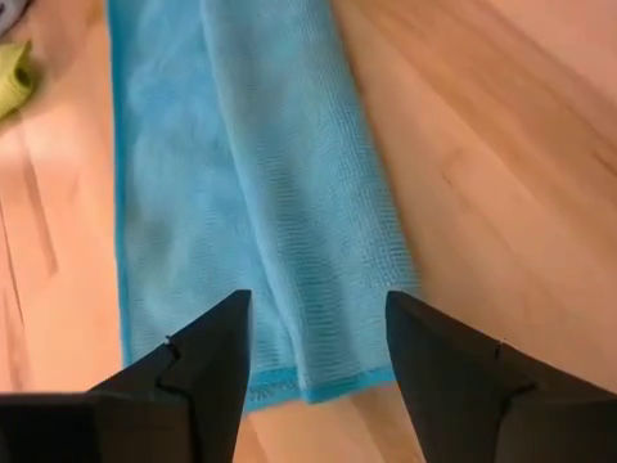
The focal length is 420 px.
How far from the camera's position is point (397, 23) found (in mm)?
173

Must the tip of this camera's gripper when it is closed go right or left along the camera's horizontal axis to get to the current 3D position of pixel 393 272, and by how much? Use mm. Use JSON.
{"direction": "right", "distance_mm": 26}

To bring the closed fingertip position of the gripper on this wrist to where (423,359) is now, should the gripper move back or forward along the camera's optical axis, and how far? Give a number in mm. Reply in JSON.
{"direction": "back", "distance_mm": 25}

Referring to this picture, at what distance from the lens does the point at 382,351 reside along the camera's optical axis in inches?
5.59

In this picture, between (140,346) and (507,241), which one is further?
(140,346)

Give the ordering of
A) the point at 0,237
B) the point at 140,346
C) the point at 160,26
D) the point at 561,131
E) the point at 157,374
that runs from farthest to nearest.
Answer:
the point at 0,237 → the point at 160,26 → the point at 140,346 → the point at 561,131 → the point at 157,374

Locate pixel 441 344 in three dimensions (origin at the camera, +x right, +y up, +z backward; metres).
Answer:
(0.024, -0.021, -0.077)

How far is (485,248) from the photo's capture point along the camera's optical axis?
141 mm

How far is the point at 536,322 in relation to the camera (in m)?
0.130

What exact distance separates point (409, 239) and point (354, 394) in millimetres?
59

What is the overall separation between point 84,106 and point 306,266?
0.208 metres

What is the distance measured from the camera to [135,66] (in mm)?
238

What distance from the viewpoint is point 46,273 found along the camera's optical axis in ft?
0.824

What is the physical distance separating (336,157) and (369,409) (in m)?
0.094

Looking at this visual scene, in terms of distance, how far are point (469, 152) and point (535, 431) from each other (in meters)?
0.112

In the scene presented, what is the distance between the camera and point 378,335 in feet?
0.470

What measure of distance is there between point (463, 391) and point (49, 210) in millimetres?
278

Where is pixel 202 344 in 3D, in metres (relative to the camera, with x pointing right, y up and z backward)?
(-0.019, -0.020, -0.073)

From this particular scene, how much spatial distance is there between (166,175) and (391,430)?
0.156 metres

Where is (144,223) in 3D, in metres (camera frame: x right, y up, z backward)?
(-0.085, 0.004, -0.211)

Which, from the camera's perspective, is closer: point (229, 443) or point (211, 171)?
point (229, 443)

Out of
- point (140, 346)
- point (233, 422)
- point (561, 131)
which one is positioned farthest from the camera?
point (140, 346)

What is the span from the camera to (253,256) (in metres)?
0.177

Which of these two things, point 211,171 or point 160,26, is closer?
point 211,171

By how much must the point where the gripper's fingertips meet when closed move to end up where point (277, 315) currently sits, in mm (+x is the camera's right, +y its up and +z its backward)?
(-15, -13, -52)

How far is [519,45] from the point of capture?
0.489 feet

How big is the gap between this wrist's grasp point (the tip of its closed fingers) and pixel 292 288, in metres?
0.046
